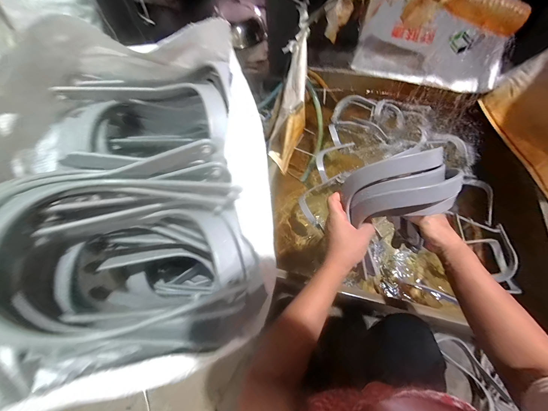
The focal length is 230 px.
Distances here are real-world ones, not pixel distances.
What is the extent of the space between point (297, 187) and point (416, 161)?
0.687 m

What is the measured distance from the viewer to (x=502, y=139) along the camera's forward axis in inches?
32.84

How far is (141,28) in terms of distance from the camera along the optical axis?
107.8 cm

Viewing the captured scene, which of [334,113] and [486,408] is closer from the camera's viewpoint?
[486,408]

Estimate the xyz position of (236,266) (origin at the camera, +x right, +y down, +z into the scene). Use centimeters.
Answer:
(-3.6, 5.9, 22.2)

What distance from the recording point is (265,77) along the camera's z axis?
3.716ft

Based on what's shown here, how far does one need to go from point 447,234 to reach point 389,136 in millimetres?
644

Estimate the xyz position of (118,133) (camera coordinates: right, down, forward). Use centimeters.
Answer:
(-25.3, -11.8, 38.0)

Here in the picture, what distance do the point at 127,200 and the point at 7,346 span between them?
6.08 inches

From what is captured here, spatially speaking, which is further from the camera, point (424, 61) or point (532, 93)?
point (424, 61)

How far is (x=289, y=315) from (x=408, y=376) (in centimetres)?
29.3

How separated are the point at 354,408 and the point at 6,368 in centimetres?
31.6

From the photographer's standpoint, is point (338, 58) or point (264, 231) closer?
point (264, 231)

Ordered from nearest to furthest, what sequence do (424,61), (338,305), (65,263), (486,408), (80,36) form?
(65,263), (80,36), (338,305), (486,408), (424,61)

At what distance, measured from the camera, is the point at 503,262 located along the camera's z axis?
0.697 m

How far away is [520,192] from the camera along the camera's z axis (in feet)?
2.327

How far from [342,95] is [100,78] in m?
0.979

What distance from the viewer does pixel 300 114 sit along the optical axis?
893 mm

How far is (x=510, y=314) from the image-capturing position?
0.336 metres

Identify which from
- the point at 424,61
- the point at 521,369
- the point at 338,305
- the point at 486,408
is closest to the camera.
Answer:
the point at 521,369

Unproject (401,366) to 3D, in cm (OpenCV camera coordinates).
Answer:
(24.1, 30.4, 44.0)

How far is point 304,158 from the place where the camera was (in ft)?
3.412

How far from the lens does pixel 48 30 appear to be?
0.251 metres
